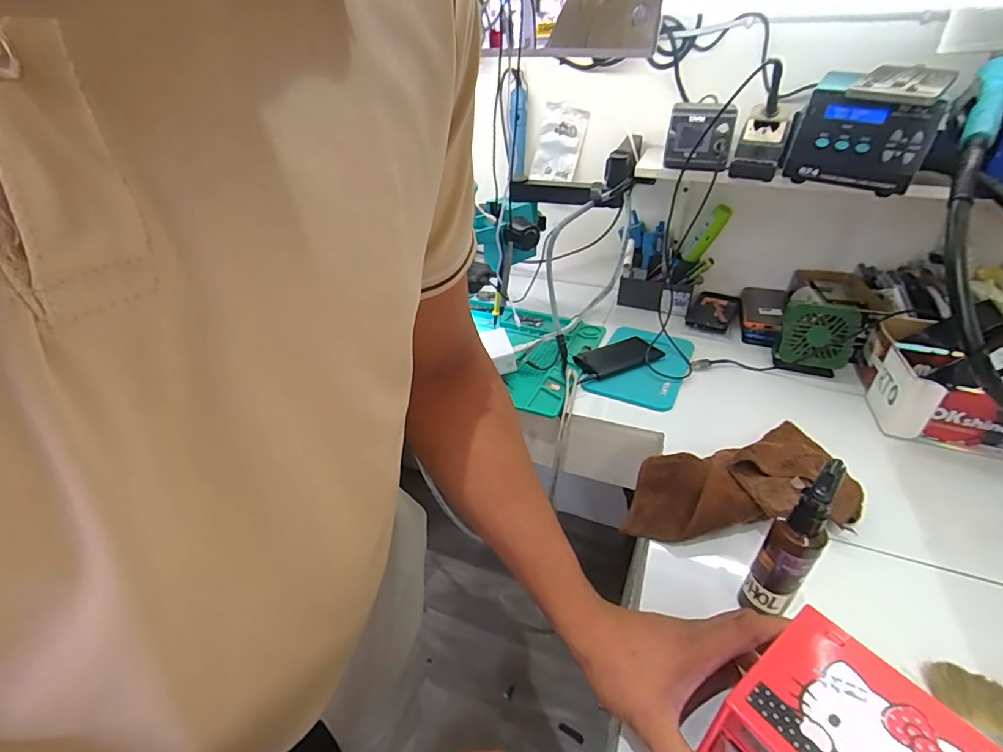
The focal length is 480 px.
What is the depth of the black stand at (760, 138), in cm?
66.0
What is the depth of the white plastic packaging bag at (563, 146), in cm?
93.9
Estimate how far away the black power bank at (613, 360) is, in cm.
80.6
